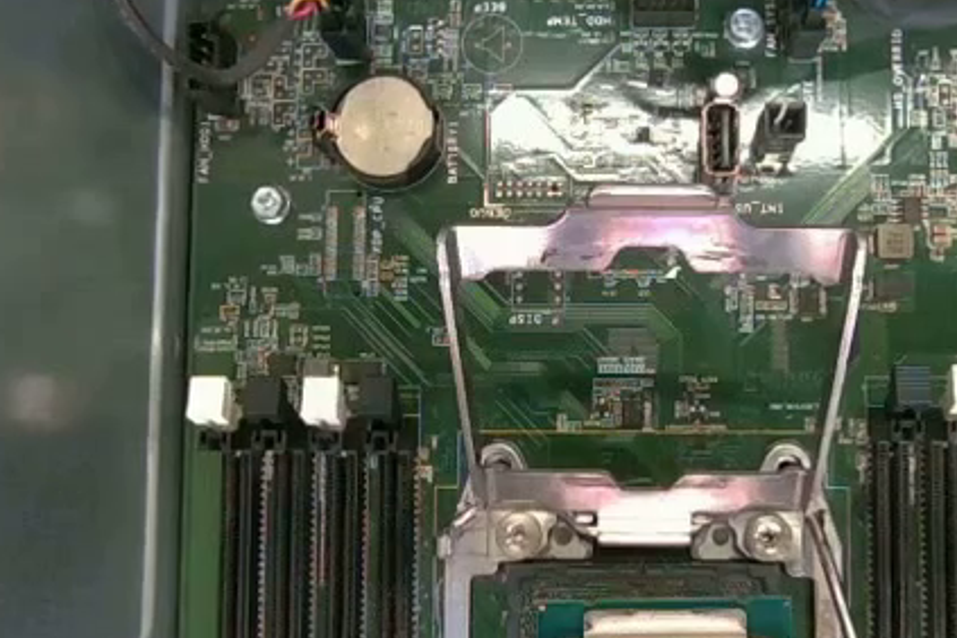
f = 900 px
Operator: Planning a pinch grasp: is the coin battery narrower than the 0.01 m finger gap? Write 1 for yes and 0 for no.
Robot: 0
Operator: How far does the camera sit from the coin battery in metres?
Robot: About 0.173 m
